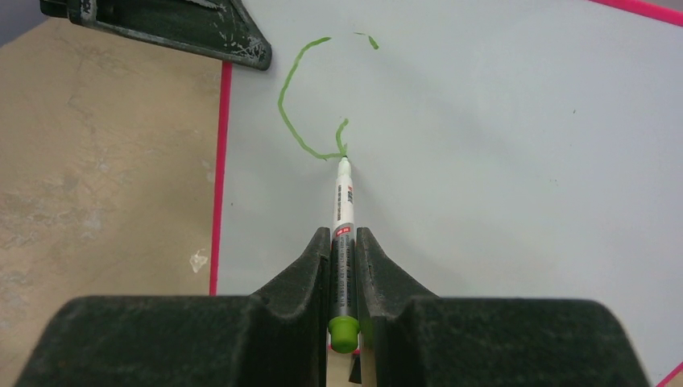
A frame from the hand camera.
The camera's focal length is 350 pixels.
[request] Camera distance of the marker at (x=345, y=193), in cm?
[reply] 17.8 centimeters
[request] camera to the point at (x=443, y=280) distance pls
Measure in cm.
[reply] 26.9 centimeters
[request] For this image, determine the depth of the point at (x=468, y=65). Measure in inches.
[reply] 7.8 inches
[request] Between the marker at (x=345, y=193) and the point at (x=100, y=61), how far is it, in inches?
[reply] 15.6 inches
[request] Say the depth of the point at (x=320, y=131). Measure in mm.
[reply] 218 millimeters
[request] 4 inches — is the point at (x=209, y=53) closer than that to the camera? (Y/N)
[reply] N
